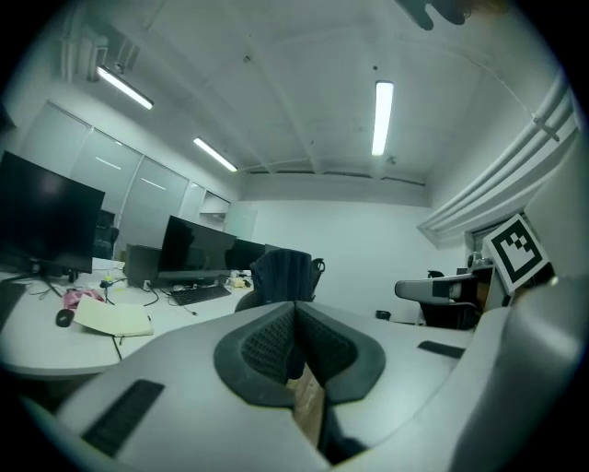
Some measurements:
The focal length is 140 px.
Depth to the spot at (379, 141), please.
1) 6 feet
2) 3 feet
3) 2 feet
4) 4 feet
1) 6 feet
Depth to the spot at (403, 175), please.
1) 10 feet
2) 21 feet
1) 10 feet
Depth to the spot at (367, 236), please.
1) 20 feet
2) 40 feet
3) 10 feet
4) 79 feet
3) 10 feet
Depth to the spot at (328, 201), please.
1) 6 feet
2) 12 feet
2) 12 feet
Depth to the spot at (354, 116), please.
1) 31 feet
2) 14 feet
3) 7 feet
3) 7 feet
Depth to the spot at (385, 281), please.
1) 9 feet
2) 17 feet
1) 9 feet
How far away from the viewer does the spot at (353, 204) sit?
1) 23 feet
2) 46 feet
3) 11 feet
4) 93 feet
3) 11 feet
